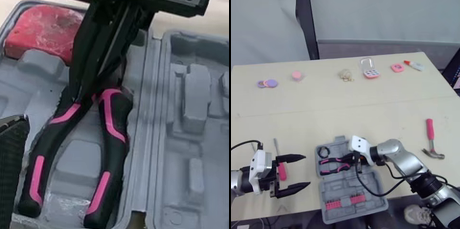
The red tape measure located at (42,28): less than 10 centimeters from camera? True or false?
False
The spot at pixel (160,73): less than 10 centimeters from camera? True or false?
False
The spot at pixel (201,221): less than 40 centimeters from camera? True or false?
True
